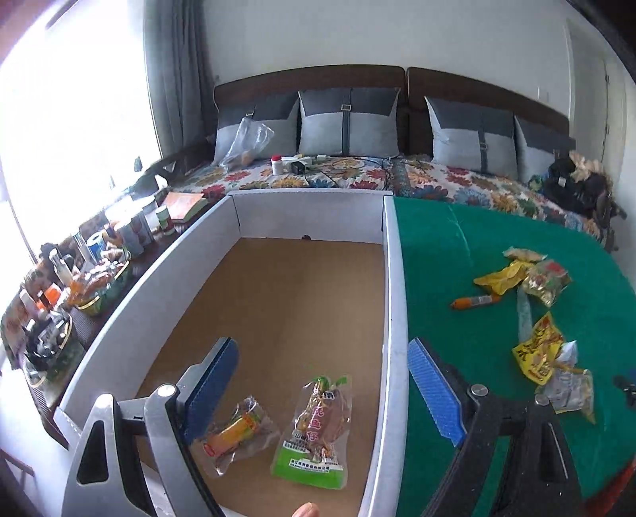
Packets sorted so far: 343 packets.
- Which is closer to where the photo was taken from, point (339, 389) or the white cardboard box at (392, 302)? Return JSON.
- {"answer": "white cardboard box at (392, 302)"}
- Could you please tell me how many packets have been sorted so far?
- So far, 343 packets have been sorted.
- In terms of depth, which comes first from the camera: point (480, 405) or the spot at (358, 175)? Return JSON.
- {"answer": "point (480, 405)"}
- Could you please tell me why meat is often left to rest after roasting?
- Resting helps the meat keep its juices when it is cut.
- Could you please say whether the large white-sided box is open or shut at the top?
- The box is open at the top.
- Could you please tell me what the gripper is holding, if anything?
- Nothing.
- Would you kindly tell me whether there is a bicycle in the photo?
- No, there is no bicycle in view.
